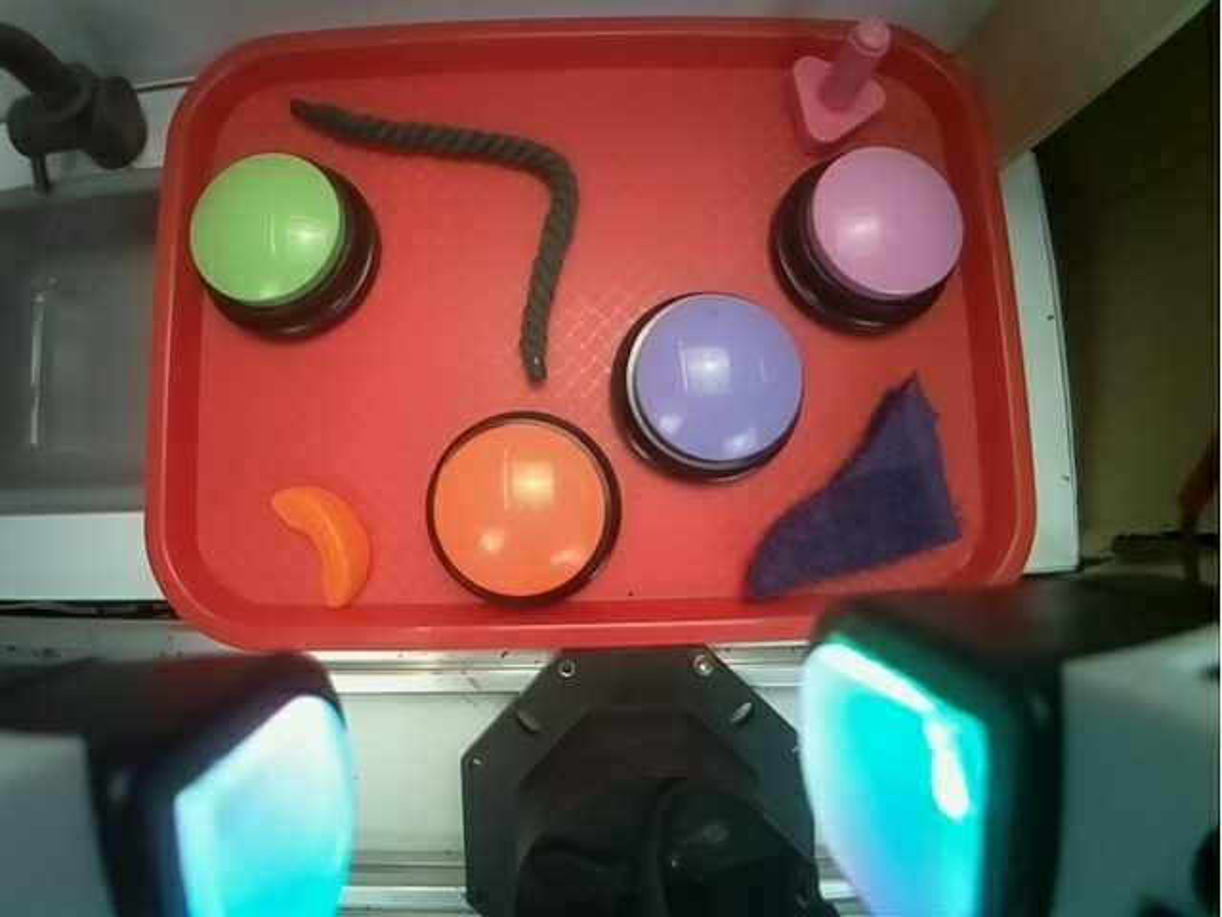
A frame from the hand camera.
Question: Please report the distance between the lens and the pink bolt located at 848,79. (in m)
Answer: The pink bolt located at 848,79 sits about 0.263 meters away.

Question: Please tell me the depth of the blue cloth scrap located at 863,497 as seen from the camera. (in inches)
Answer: Roughly 11.1 inches.

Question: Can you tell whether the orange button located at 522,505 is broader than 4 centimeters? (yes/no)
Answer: Yes.

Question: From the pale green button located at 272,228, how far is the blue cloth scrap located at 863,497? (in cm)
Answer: Estimated: 28.9 centimeters.

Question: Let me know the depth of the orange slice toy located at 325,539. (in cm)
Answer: That's 27.3 centimeters.

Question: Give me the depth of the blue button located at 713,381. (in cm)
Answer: That's 25.6 centimeters.

